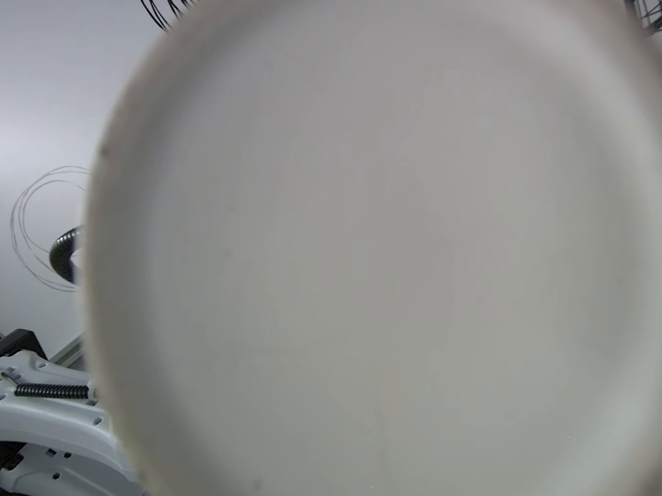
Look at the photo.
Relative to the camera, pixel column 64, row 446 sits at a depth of 30.6 cm.
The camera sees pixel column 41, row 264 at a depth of 64.8 cm.
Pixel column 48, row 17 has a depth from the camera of 58.1 cm.
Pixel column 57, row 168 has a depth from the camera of 61.9 cm.
